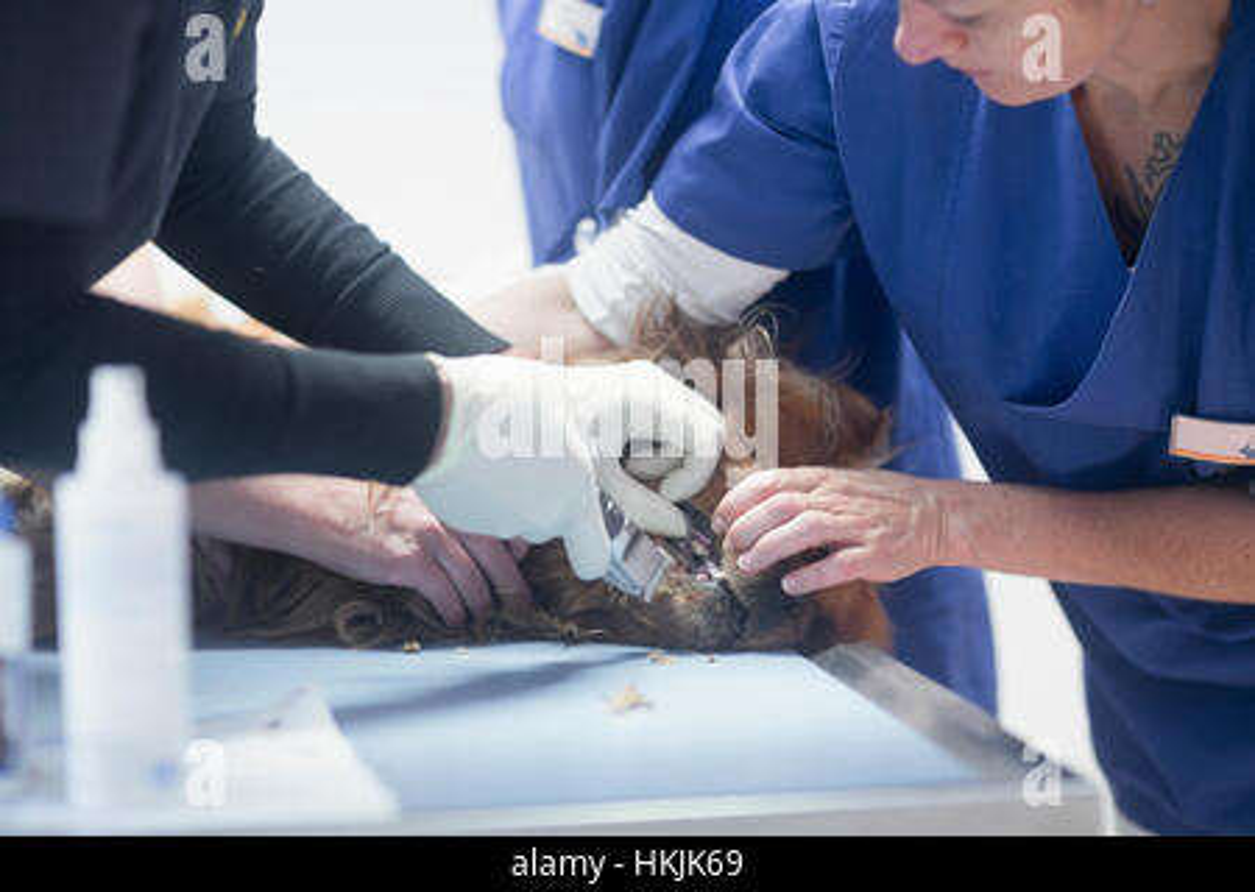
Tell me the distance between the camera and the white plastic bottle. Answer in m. 0.823 m
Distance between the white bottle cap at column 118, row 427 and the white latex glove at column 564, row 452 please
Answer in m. 0.285 m
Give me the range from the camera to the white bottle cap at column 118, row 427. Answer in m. 0.823 m
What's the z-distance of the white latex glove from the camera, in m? 1.048 m
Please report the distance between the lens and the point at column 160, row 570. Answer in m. 0.830 m
